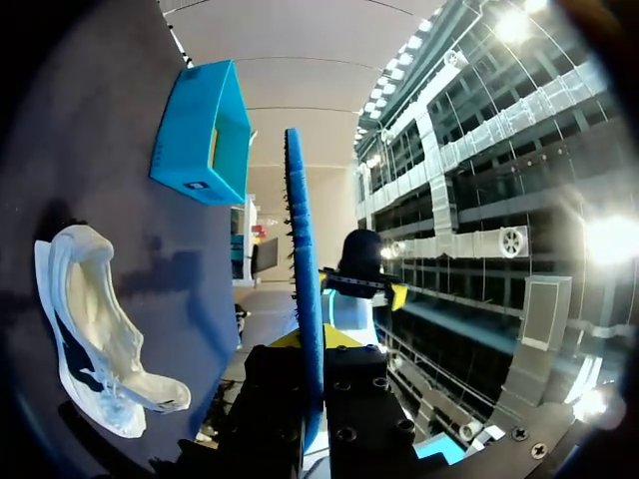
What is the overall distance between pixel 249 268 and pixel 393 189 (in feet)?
18.799

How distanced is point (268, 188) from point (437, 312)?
16.979 ft

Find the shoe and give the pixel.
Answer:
(90, 339)

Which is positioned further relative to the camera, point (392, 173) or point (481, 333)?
point (392, 173)

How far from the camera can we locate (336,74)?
1540 mm

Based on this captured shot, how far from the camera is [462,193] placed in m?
4.212

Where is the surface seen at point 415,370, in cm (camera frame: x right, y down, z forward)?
(313.8, 401.5, 532.0)

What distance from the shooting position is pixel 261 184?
100.43 inches

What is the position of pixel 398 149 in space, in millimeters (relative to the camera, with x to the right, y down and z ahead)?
(2675, -3132, 6058)

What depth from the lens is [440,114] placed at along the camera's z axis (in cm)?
411.4

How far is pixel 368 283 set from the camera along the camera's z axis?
0.315 metres

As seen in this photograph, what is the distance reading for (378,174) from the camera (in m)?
7.120

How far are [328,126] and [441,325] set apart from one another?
525.0 centimetres

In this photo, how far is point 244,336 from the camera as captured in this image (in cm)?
200.9

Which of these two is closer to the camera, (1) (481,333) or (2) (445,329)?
(1) (481,333)

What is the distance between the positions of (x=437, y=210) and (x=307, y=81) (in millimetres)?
4363

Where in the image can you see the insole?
(303, 289)

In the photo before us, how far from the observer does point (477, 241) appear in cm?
356.2

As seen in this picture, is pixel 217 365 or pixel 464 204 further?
pixel 464 204
